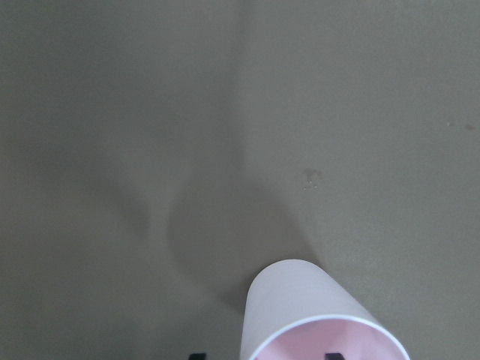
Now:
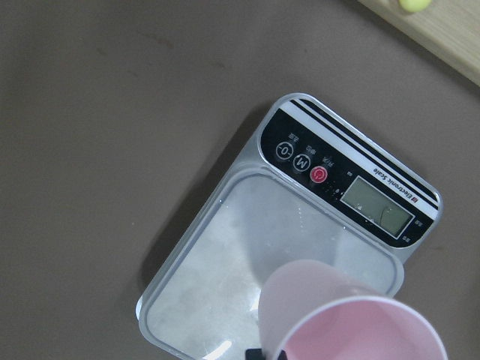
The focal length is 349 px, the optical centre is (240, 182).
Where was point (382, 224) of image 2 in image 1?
out of view
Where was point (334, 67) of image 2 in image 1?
out of view
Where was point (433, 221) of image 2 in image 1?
out of view
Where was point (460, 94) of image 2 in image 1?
out of view
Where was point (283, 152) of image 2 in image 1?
out of view
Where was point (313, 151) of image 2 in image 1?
out of view
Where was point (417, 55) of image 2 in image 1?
out of view
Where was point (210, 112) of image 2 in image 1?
out of view
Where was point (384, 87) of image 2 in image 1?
out of view
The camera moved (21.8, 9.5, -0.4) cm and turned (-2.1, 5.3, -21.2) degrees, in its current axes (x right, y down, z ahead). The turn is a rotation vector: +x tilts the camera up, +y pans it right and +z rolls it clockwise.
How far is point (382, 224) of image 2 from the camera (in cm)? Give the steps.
Match in image 1: out of view, so can't triangulate
Depth by eye ~ 25.0 cm
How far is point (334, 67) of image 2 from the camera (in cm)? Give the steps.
Match in image 1: out of view, so can't triangulate
Depth by eye ~ 24.2 cm
